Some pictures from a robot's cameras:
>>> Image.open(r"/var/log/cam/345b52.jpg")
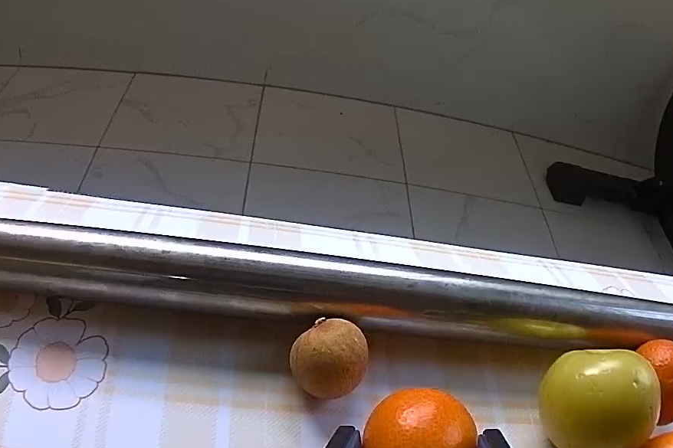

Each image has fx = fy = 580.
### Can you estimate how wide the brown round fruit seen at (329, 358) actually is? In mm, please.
28 millimeters

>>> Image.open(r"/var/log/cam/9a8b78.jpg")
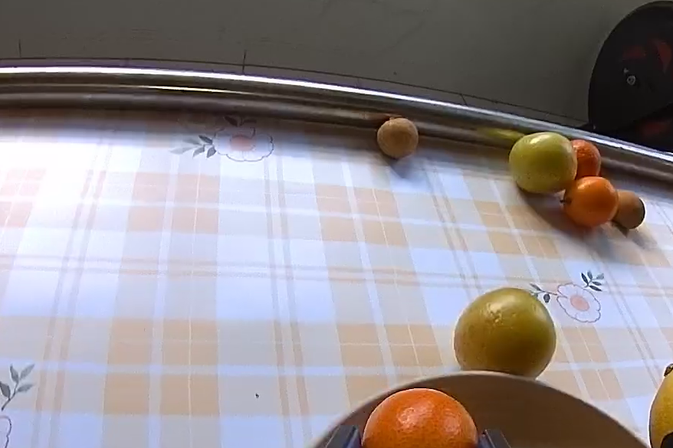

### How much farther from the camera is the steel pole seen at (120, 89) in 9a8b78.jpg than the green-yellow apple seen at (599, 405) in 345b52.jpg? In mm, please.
114 millimeters

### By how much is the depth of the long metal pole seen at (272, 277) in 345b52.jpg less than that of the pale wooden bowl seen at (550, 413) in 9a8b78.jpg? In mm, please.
45 millimeters

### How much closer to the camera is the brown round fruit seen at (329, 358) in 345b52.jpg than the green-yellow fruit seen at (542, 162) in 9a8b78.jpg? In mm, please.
183 millimeters

